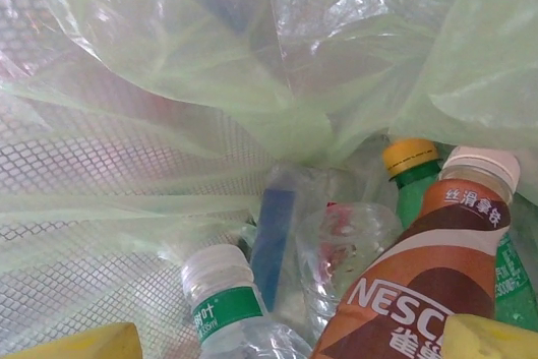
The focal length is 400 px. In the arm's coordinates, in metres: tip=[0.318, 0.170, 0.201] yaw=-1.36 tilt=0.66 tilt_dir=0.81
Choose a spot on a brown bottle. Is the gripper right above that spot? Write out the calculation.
Brown bottle: pixel (393, 315)
Where the gripper would land: (351, 295)
Error right in the picture ~ 0.015 m
Error up in the picture ~ -0.004 m
Picture right, in the arm's axes = (cos(yaw), sin(yaw)) = (cos(-1.36), sin(-1.36)) = (0.209, -0.978)
Picture up, in the arm's axes = (-sin(yaw), cos(yaw)) = (0.978, 0.209)
Move = error right * picture right + error up * picture up = 0.015 * (0.209, -0.978) + (-0.004) * (0.978, 0.209) = (-0.001, -0.016) m
Goal = tip + move = (0.318, 0.170) + (-0.001, -0.016) = (0.317, 0.154) m
Distance to move = sqrt((-0.001)**2 + (-0.016)**2) = 0.016 m
Lined up (within 0.02 m)? 0.016 < 0.02, so yes
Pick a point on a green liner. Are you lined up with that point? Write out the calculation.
Green liner: pixel (291, 71)
Where the gripper would land: (351, 295)
Error right in the picture ~ -0.015 m
Error up in the picture ~ 0.081 m
Picture right, in the arm's axes = (cos(yaw), sin(yaw)) = (cos(-1.36), sin(-1.36)) = (0.209, -0.978)
Picture up, in the arm's axes = (-sin(yaw), cos(yaw)) = (0.978, 0.209)
Move = error right * picture right + error up * picture up = -0.015 * (0.209, -0.978) + 0.081 * (0.978, 0.209) = (0.076, 0.032) m
Goal = tip + move = (0.318, 0.170) + (0.076, 0.032) = (0.394, 0.202) m
Distance to move = sqrt(0.076**2 + 0.032**2) = 0.082 m
Lined up (within 0.02 m)? 0.082 >= 0.02, so no
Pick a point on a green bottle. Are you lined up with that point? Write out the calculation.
Green bottle: pixel (413, 183)
Where the gripper would land: (351, 295)
Error right in the picture ~ 0.014 m
Error up in the picture ~ 0.047 m
Picture right, in the arm's axes = (cos(yaw), sin(yaw)) = (cos(-1.36), sin(-1.36)) = (0.209, -0.978)
Picture up, in the arm's axes = (-sin(yaw), cos(yaw)) = (0.978, 0.209)
Move = error right * picture right + error up * picture up = 0.014 * (0.209, -0.978) + 0.047 * (0.978, 0.209) = (0.049, -0.004) m
Goal = tip + move = (0.318, 0.170) + (0.049, -0.004) = (0.367, 0.166) m
Distance to move = sqrt(0.049**2 + (-0.004)**2) = 0.049 m
Lined up (within 0.02 m)? 0.049 >= 0.02, so no
